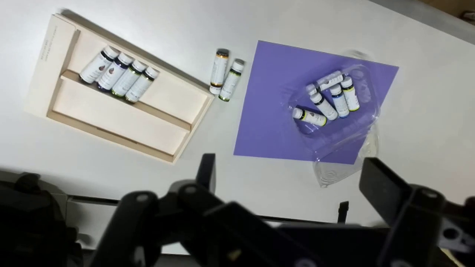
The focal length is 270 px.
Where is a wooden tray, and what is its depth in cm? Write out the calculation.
Pixel: (150, 126)
Edges: (103, 138), (136, 47)
Size in the image = √((136 − 103)² + (138 − 47)²) = 97 px
Actual size ≈ 18.9 cm
Depth = focal length × actual size / size in the image = 270 × 18.9 / 97 = 52.6 cm
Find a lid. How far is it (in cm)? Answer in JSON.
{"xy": [347, 82], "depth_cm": 57.1}
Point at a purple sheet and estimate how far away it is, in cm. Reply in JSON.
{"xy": [286, 65], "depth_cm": 55.1}
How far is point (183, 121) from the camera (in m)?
0.566
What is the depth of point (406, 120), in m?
0.681
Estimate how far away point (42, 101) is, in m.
0.478
